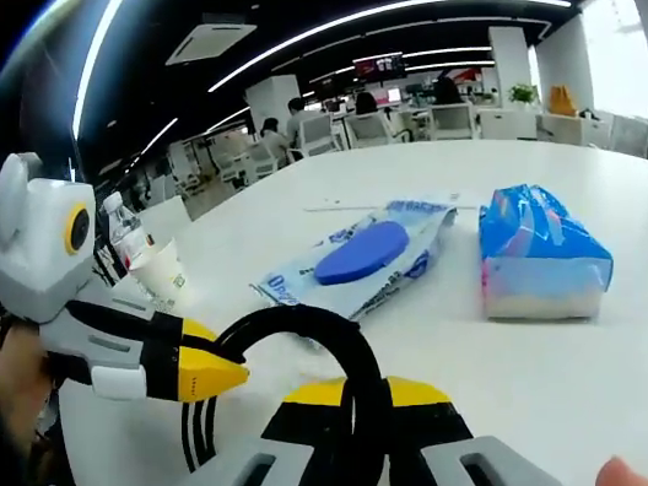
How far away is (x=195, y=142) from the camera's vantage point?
423.2 cm

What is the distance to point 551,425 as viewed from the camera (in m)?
0.073

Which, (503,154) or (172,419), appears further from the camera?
(503,154)

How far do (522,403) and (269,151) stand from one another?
9.538 ft

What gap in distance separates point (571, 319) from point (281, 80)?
14.820 ft

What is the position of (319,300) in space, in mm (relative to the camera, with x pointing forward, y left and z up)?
(220, 4, -49)

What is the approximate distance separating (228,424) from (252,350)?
72 millimetres

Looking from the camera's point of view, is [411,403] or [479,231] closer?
[411,403]

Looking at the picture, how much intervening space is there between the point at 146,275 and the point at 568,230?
407 millimetres

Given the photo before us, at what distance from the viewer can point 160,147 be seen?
4.035 m

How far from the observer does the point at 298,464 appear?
0.048 m

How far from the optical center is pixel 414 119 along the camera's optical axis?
217.2 cm

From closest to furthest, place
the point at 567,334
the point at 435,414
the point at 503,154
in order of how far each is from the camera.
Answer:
1. the point at 435,414
2. the point at 567,334
3. the point at 503,154

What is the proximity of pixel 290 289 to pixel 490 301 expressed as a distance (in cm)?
17.1

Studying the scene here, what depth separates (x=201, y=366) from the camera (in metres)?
0.119

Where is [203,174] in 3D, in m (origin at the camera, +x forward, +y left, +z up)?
(4.324, 2.253, 1.270)

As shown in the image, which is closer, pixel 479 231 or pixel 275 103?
pixel 479 231

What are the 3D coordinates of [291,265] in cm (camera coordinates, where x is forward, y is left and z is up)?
(27.2, 3.4, -2.4)

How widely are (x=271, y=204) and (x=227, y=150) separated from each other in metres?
4.322

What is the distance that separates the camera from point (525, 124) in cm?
165.7

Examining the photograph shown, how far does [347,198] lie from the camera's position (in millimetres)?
473

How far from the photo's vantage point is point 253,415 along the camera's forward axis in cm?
14.8

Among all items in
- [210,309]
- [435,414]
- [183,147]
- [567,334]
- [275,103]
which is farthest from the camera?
[183,147]
